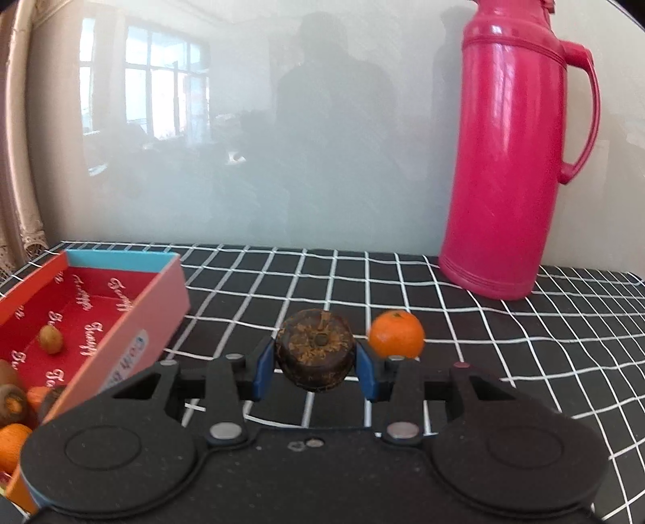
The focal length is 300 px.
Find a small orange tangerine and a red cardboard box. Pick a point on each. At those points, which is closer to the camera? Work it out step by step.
Small orange tangerine: pixel (397, 333), depth ≈ 20.0 cm
Red cardboard box: pixel (101, 306), depth ≈ 25.9 cm
Depths: 20.0 < 25.9
Closer: small orange tangerine
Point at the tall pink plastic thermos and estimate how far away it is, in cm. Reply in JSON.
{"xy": [520, 161], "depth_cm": 23.0}
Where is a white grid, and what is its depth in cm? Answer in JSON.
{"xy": [462, 322], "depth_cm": 25.6}
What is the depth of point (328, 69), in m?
0.313
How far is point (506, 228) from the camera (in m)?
0.263
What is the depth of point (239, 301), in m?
0.284
